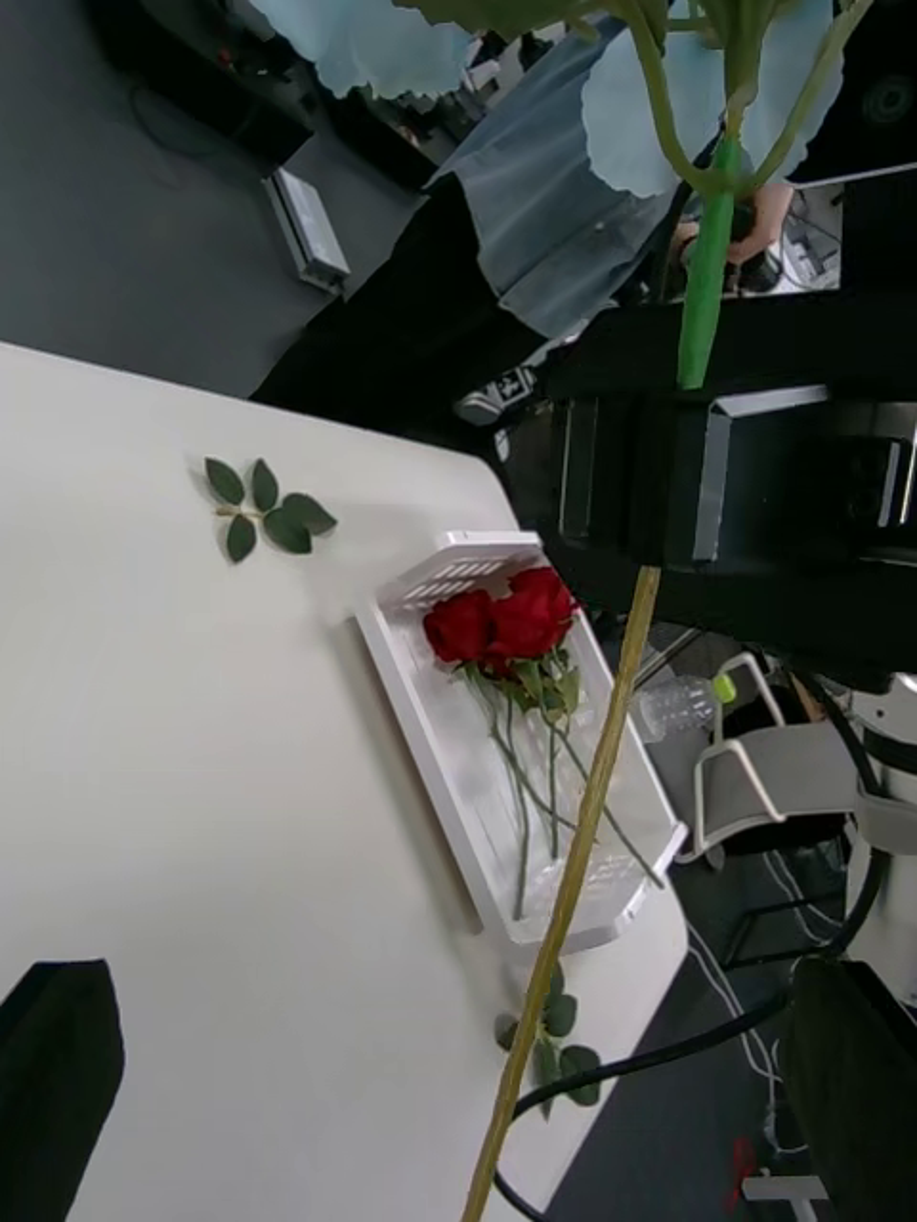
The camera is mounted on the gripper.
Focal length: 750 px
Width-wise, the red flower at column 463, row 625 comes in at 6.6 centimetres.
